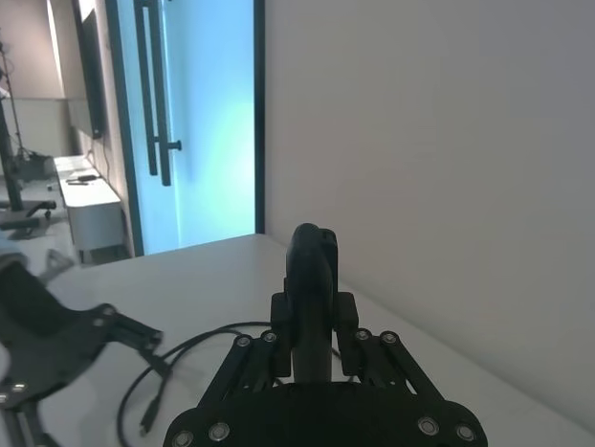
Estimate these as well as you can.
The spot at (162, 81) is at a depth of 131.3 cm.
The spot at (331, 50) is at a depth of 59.5 cm.
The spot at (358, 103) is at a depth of 57.0 cm.
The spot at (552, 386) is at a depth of 41.2 cm.
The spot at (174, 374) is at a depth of 42.1 cm.
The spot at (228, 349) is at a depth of 46.3 cm.
